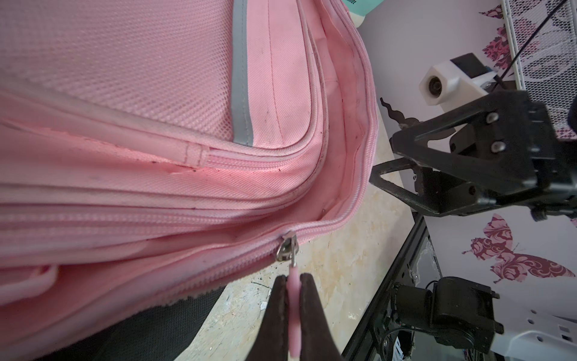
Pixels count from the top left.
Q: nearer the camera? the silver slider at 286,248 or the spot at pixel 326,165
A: The silver slider at 286,248
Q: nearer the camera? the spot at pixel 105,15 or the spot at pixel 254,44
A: The spot at pixel 105,15
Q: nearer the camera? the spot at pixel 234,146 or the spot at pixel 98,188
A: The spot at pixel 98,188
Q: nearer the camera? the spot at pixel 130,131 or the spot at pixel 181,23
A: The spot at pixel 130,131
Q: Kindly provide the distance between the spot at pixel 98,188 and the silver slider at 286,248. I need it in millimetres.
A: Approx. 77 millimetres
